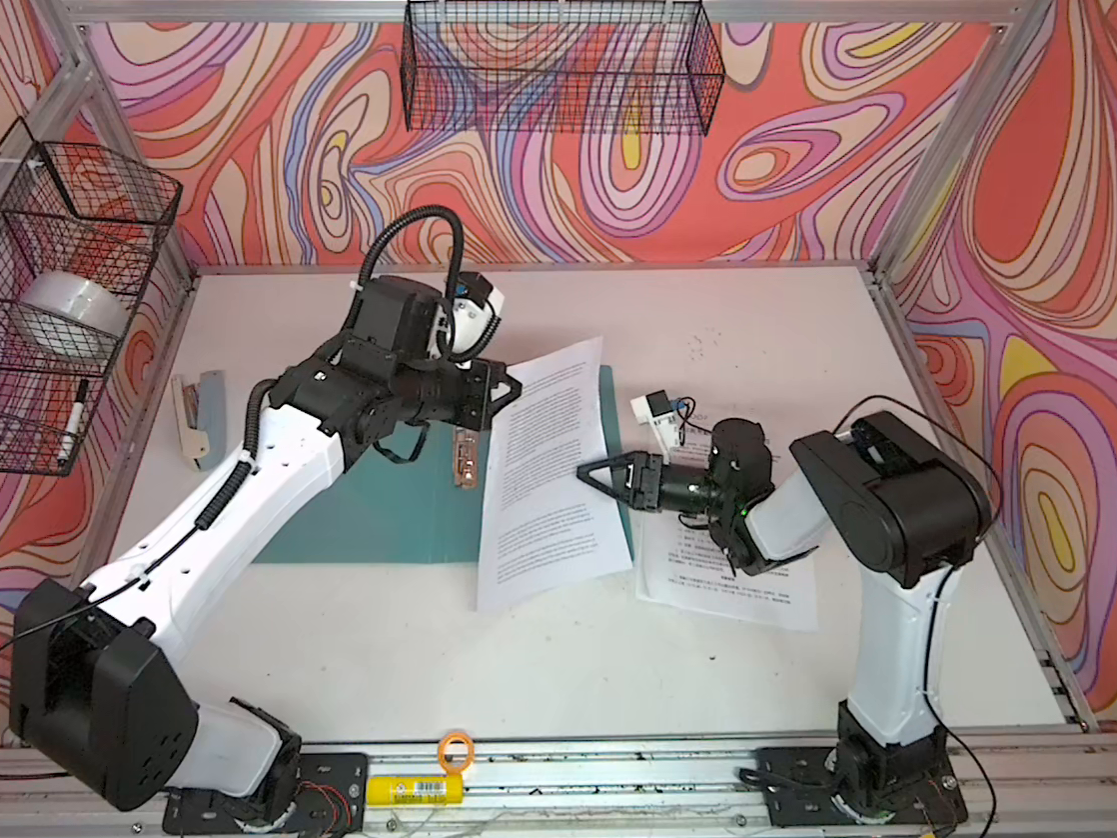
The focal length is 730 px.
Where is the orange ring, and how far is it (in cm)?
(459, 736), 77.6 cm
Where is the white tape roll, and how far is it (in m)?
(75, 296), 0.740 m
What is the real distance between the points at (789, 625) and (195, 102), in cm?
104.3
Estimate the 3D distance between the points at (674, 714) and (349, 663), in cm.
36.7
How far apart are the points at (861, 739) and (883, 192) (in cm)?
85.0
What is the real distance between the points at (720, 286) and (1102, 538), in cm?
61.9
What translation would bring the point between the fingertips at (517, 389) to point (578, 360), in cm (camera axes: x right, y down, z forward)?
7.7, -2.8, 10.8
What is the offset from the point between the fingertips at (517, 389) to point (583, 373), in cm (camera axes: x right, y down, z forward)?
8.4, -1.2, 11.4
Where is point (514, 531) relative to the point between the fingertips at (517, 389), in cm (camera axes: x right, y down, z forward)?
-0.2, 17.1, 7.3
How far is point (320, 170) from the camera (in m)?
1.135
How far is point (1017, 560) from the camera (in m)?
0.963
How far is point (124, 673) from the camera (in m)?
0.395
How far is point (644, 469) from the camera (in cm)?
85.9
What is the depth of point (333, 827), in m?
0.717
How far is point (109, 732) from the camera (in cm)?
40.5
